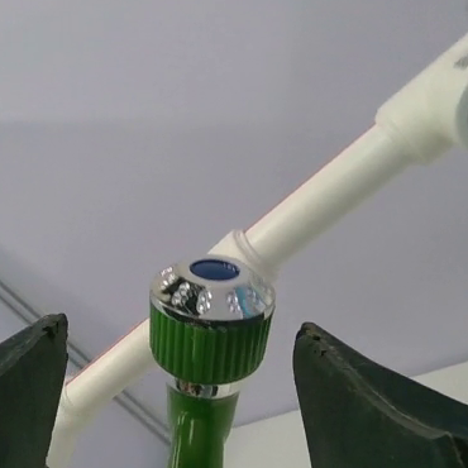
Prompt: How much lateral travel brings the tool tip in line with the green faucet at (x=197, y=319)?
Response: right: 6 mm

